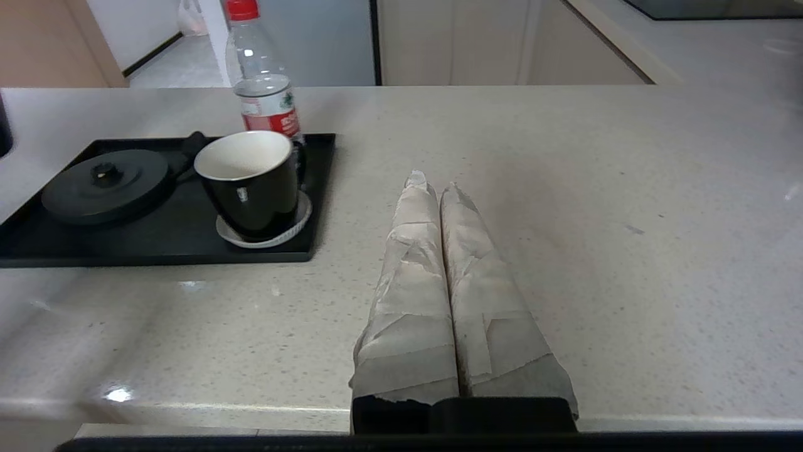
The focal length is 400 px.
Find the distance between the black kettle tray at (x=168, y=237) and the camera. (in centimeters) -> I'd estimate 43.7 cm.
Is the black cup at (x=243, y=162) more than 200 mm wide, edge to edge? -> no
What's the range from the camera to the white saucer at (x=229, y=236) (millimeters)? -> About 425 mm from the camera.
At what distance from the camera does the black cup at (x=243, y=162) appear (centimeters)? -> Approximately 42.1 cm.
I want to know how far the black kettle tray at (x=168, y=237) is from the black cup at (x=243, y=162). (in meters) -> Just about 0.120 m.
